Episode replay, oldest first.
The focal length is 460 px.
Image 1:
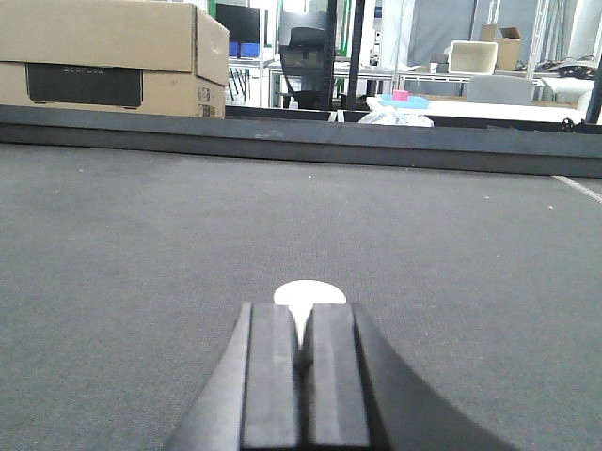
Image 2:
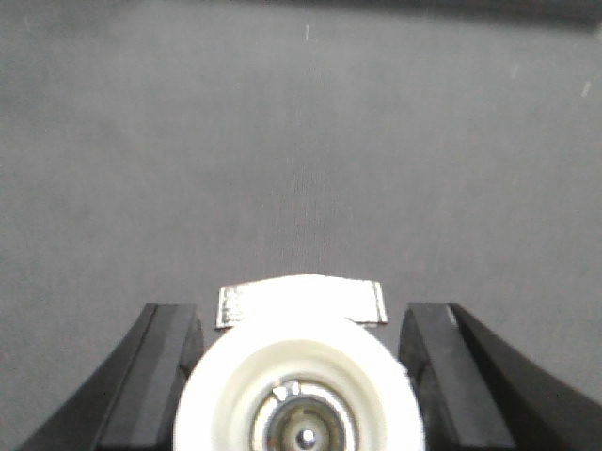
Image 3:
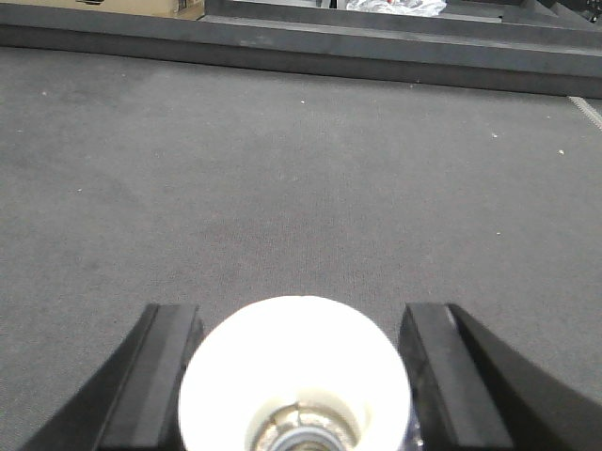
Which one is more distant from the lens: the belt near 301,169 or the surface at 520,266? the belt near 301,169
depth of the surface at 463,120 I'd estimate 0.785 m.
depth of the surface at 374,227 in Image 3 Looks like 0.547 m.
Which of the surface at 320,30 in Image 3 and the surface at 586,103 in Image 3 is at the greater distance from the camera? The farther one is the surface at 320,30 in Image 3.
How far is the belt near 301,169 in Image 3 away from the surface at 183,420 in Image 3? Roughly 0.560 m in a straight line.
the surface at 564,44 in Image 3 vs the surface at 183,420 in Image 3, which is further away The surface at 564,44 in Image 3 is the more distant one.
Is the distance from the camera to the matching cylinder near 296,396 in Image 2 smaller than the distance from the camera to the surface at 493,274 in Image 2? yep
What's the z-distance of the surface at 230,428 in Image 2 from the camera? About 0.089 m.
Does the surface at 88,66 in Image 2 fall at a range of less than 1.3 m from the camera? yep
